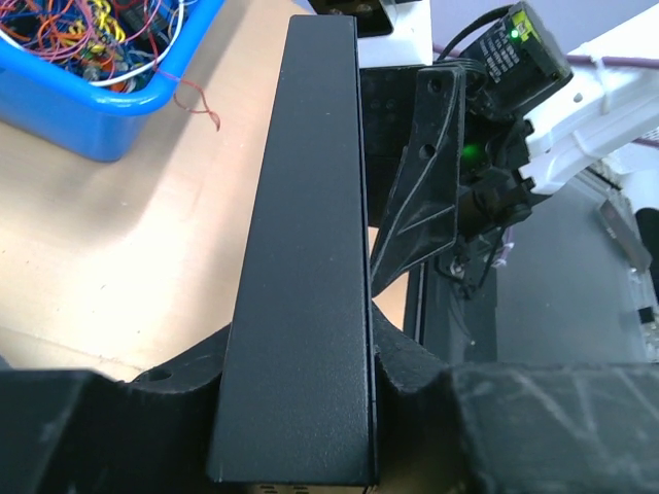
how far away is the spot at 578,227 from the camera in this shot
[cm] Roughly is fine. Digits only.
79
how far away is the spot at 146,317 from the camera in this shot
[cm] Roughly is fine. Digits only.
36
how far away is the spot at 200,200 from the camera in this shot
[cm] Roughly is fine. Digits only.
43
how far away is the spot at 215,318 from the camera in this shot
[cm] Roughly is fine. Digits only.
39
